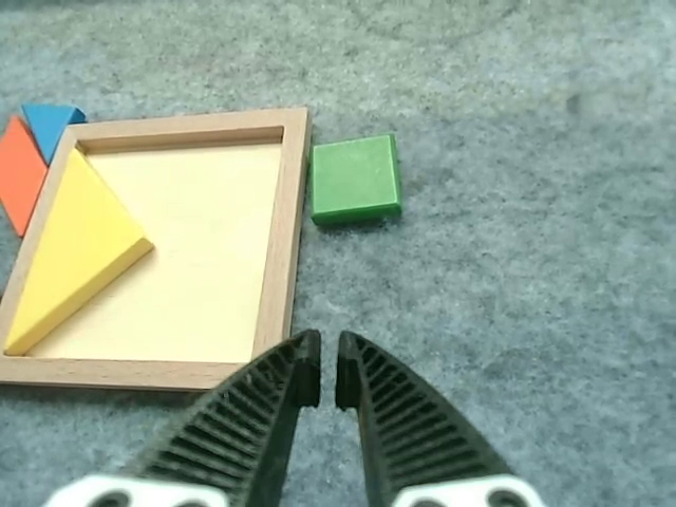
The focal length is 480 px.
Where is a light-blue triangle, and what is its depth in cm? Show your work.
Location: (48, 120)
Edge pixels: (34, 135), (83, 113)
Apparent size = √((83 - 34)² + (135 - 113)²) = 54 px
Physical size ≈ 2.5 cm
Distance = focal length · physical size / apparent size = 480 · 2.5 / 54 = 22.2 cm
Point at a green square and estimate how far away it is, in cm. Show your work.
Location: (355, 173)
Edge pixels: (312, 186), (399, 174)
Apparent size = √((399 - 312)² + (186 - 174)²) = 88 px
Physical size ≈ 3.4 cm
Distance = focal length · physical size / apparent size = 480 · 3.4 / 88 = 18.5 cm
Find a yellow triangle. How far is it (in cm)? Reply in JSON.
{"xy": [92, 240], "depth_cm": 19.4}
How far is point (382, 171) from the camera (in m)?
0.185
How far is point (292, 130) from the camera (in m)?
0.203
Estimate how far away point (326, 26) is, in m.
0.239
